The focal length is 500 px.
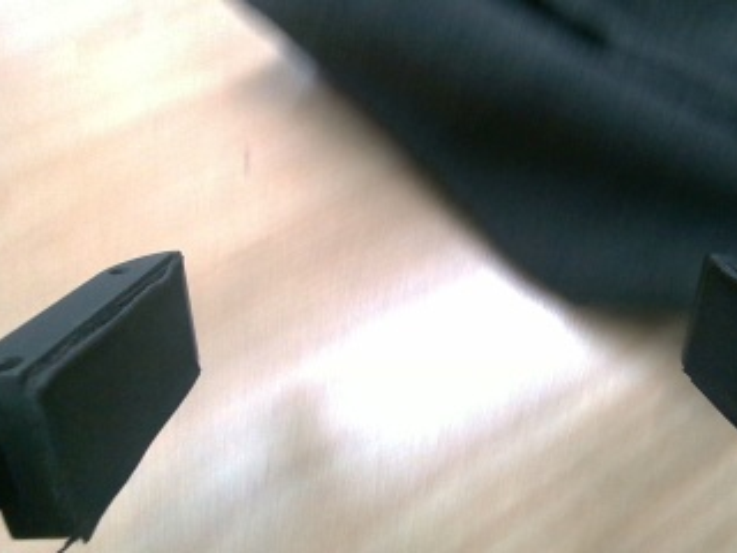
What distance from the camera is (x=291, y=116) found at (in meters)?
0.177

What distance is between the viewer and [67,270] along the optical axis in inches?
6.48

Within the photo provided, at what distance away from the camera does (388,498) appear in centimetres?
12.2

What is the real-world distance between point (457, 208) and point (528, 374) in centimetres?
5.5

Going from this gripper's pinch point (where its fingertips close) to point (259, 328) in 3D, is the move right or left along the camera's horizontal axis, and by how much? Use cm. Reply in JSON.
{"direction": "left", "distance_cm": 5.0}

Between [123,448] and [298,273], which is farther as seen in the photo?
[298,273]

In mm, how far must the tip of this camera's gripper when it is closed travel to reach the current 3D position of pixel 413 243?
40

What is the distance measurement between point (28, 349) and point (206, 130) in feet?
0.429

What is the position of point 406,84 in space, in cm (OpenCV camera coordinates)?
(1.3, -6.5, 16.7)

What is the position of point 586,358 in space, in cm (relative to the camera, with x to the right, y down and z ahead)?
(5.8, 2.2, 12.9)

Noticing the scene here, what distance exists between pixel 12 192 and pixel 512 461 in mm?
185

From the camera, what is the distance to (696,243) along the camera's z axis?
0.136 meters

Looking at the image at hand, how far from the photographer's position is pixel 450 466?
12.2cm

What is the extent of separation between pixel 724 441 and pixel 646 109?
0.099 metres

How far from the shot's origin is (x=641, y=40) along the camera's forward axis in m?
0.175

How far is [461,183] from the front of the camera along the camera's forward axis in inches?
6.20

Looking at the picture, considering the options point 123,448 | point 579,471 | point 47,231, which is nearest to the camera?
point 123,448

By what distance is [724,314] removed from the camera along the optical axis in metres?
0.077

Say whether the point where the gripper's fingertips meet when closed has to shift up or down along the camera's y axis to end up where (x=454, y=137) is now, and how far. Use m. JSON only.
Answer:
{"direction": "up", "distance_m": 0.048}

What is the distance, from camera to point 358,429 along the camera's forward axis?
12.8cm

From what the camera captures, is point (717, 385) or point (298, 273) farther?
point (298, 273)

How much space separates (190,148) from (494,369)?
126 millimetres

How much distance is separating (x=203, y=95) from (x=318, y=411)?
0.408 ft

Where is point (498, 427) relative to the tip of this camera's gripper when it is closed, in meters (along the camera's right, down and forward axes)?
(0.014, 0.036, 0.012)

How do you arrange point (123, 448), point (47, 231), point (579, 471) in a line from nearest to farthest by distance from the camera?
point (123, 448) < point (579, 471) < point (47, 231)

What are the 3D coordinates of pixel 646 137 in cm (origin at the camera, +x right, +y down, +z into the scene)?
(8.5, -4.3, 14.6)
